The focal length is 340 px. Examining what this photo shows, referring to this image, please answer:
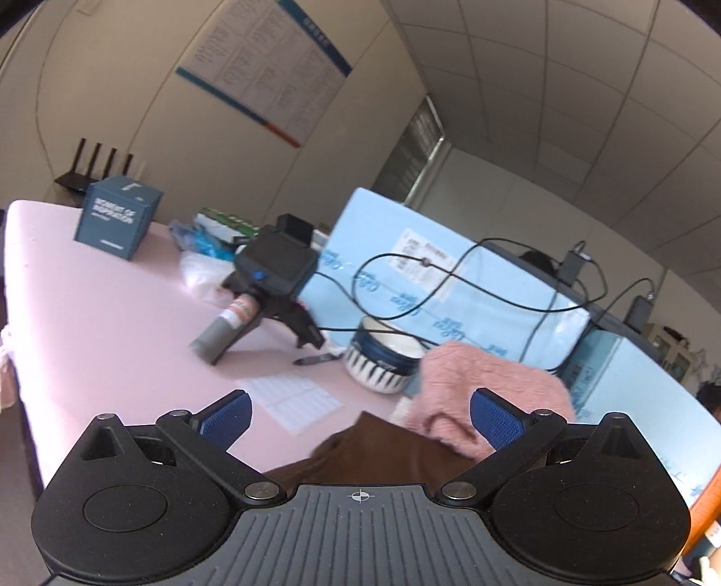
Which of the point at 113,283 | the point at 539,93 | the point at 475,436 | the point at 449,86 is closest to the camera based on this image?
the point at 475,436

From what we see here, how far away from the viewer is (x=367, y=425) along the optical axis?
278 mm

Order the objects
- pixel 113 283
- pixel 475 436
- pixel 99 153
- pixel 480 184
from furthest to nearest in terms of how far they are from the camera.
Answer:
pixel 480 184
pixel 99 153
pixel 113 283
pixel 475 436

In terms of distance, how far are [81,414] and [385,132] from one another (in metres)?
3.340

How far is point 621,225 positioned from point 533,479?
14.142ft

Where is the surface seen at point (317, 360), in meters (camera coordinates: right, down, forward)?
(-0.065, 0.075, 0.488)

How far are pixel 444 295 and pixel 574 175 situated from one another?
339.6 centimetres

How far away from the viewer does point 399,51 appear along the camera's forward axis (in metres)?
2.302

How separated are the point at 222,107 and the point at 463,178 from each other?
10.971 feet

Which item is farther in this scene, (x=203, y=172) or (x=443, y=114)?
(x=443, y=114)

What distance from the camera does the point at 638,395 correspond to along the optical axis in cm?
40.0

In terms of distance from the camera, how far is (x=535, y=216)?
3.669 meters

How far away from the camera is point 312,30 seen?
5.244 feet

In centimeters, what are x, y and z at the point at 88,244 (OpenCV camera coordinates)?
(-42.9, -10.1, 39.3)

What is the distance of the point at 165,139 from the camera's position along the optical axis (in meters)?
1.389

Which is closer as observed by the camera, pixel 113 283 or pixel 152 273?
pixel 113 283

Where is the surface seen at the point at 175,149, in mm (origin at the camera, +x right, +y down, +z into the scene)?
(-1017, -868, 1478)

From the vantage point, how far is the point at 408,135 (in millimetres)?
3312

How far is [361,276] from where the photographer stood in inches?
23.94

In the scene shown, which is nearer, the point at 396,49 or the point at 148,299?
the point at 148,299

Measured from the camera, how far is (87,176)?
104.1cm

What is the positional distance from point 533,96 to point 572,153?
0.776 m

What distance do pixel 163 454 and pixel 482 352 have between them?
0.343 m
